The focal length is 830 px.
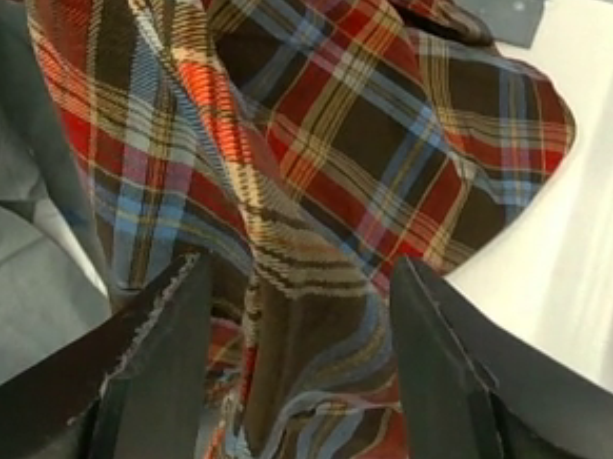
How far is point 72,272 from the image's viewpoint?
592mm

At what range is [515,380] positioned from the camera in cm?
9.1

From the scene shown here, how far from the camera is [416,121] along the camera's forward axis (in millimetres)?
568

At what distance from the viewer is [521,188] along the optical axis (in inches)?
24.16

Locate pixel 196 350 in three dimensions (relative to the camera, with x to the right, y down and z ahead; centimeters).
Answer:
(-1.7, 1.9, 13.3)

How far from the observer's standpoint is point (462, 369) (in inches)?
3.65

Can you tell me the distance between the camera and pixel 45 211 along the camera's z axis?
594mm

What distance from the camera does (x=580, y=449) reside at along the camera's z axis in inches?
2.63

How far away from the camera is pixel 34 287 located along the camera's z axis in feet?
1.913

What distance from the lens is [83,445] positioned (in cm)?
7.2

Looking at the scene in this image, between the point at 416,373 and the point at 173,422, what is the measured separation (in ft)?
0.116

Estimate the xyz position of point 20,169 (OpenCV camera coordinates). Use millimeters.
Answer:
(-196, -41, 562)

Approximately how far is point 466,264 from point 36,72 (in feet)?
1.139

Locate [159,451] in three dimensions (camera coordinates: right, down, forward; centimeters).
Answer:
(-1.8, 2.7, 10.2)
